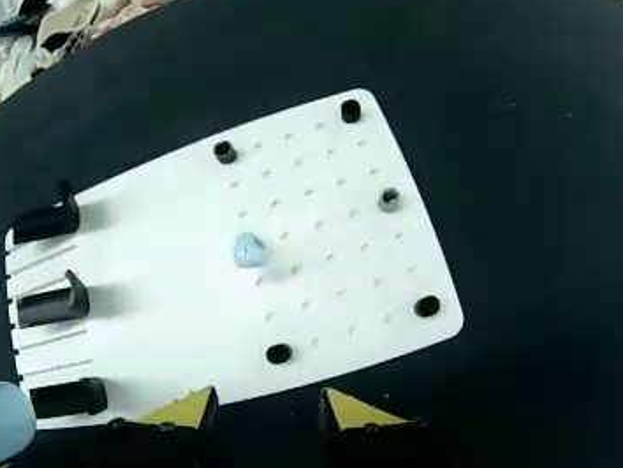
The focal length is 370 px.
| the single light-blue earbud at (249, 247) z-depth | 17.3cm |
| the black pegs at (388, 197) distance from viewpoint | 20.2cm |
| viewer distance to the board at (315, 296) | 19.6cm |
